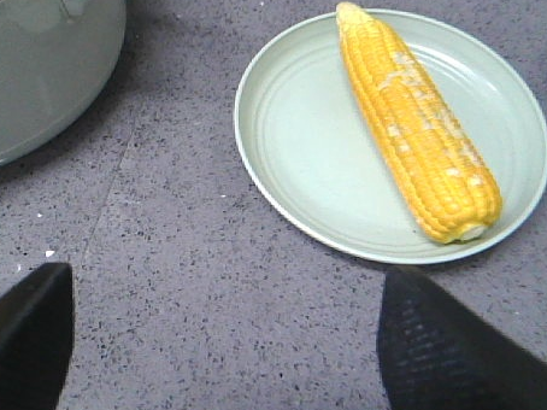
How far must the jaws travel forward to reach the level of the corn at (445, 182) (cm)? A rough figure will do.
~20 centimetres.

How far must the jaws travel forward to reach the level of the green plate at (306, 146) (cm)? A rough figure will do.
~27 centimetres.

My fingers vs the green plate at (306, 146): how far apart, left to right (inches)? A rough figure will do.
Right 2 inches.

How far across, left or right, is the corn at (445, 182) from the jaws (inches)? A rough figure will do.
Right 5 inches.

